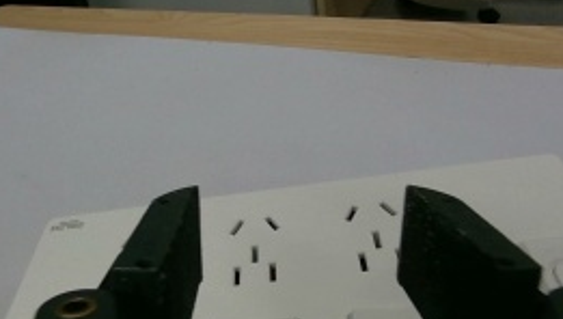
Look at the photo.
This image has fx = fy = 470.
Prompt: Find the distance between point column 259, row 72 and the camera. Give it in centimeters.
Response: 32.1 centimeters from the camera.

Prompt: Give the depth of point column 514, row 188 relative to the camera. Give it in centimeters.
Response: It's 17.5 centimeters away.

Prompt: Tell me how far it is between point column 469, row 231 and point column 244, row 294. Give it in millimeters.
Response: It comes to 91 millimeters.

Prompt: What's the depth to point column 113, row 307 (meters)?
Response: Depth: 0.066 meters.

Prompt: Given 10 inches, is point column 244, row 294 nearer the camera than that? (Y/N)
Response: Y

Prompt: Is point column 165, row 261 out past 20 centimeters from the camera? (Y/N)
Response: N

